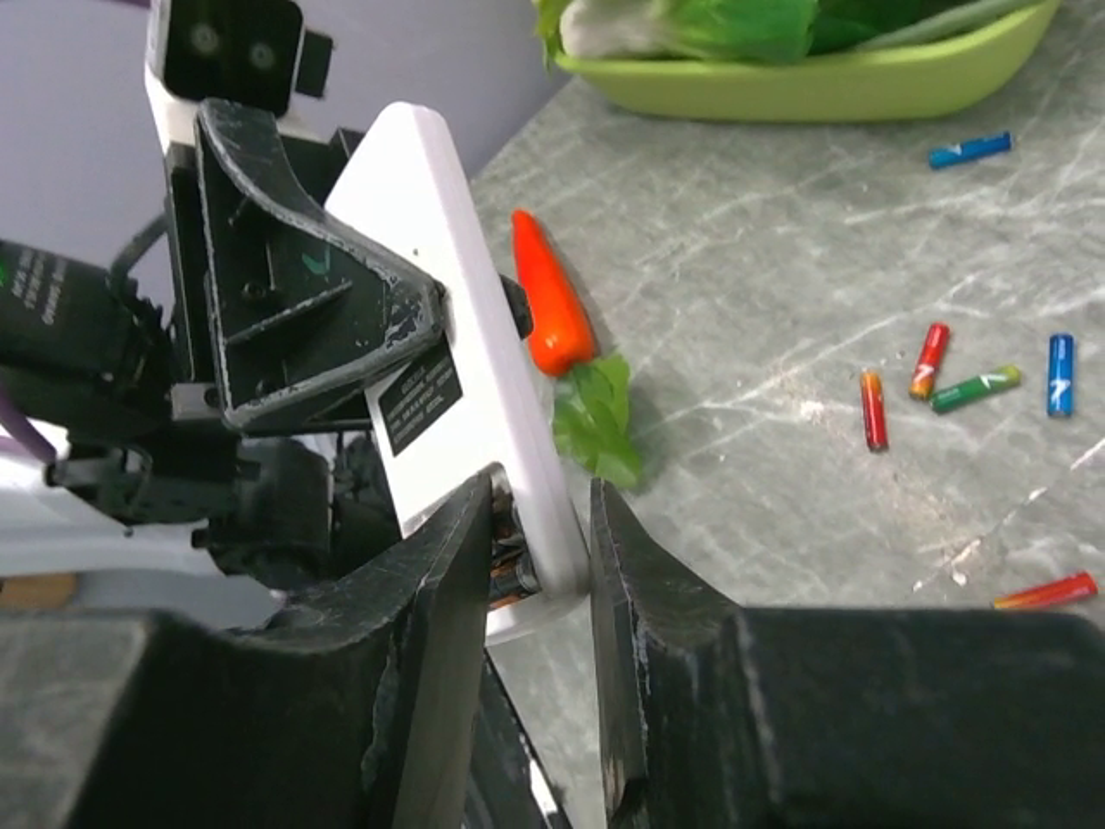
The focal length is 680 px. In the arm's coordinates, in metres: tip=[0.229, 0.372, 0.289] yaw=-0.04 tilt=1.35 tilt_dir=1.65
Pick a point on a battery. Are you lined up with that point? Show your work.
Battery: at (1060, 353)
Going straight down, the gripper lands at: (540, 495)
Offset right in the picture ≈ 0.146 m
Offset up in the picture ≈ 0.128 m
Picture right, in the arm's axes = (cos(yaw), sin(yaw)) = (cos(-0.04), sin(-0.04)) = (0.999, -0.040)
Picture up, in the arm's axes = (-sin(yaw), cos(yaw)) = (0.040, 0.999)
Move = offset right * picture right + offset up * picture up = 0.146 * (0.999, -0.040) + 0.128 * (0.040, 0.999) = (0.151, 0.122) m
Target = tip + move = (0.229, 0.372) + (0.151, 0.122) = (0.380, 0.494) m
Distance to move = sqrt(0.151^2 + 0.122^2) = 0.194 m
Lined up (within 0.02 m)? 0.194 >= 0.02, so no
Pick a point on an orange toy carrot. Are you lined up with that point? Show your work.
Orange toy carrot: at (561, 341)
Going straight down, the gripper lands at: (540, 495)
Offset right in the picture ≈ -0.130 m, after correcting for the viewing angle (in raw pixels, the point is right of the landing spot)
Offset up in the picture ≈ 0.199 m
Picture right, in the arm's axes = (cos(yaw), sin(yaw)) = (cos(-0.04), sin(-0.04)) = (0.999, -0.040)
Picture up, in the arm's axes = (-sin(yaw), cos(yaw)) = (0.040, 0.999)
Move = offset right * picture right + offset up * picture up = -0.130 * (0.999, -0.040) + 0.199 * (0.040, 0.999) = (-0.122, 0.204) m
Target = tip + move = (0.229, 0.372) + (-0.122, 0.204) = (0.107, 0.576) m
Distance to move = sqrt((-0.122)^2 + 0.204^2) = 0.238 m
Lined up (within 0.02 m)? 0.238 >= 0.02, so no
